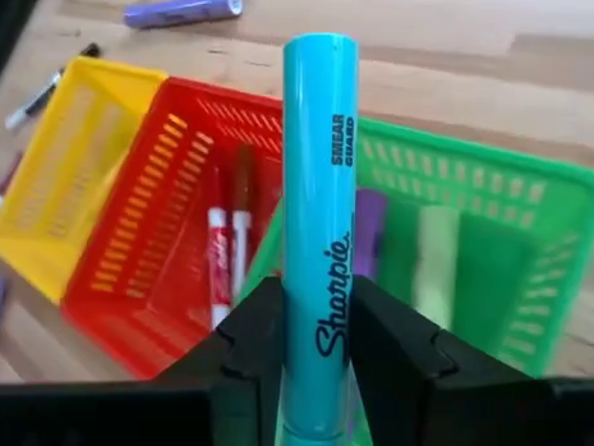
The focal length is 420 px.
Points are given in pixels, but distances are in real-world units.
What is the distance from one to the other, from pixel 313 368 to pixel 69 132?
297mm

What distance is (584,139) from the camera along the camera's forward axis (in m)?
0.193

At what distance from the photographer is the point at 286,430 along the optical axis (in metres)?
0.093

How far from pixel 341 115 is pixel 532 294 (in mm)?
126

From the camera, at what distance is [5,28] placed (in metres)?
0.464

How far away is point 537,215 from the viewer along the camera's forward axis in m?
0.168

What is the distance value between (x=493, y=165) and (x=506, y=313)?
71 mm

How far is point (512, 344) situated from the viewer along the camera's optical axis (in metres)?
0.164

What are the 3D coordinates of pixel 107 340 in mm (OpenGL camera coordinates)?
(-101, -63, -215)

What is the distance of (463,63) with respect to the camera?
22.6 centimetres

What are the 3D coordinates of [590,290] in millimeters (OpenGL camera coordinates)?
(123, -28, -178)

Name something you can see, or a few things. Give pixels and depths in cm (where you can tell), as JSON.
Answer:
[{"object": "teal marker", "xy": [318, 183], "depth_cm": 8.9}, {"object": "purple marker", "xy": [185, 7]}, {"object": "yellow basket", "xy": [72, 170], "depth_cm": 31.5}, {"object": "red basket", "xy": [182, 221], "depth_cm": 27.6}]

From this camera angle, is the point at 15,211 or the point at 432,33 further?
the point at 15,211

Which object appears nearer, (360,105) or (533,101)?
(533,101)

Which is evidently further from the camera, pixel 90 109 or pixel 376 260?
pixel 90 109

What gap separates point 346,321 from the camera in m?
0.093

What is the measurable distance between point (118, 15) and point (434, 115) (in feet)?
1.069

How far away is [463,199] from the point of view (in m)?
0.187
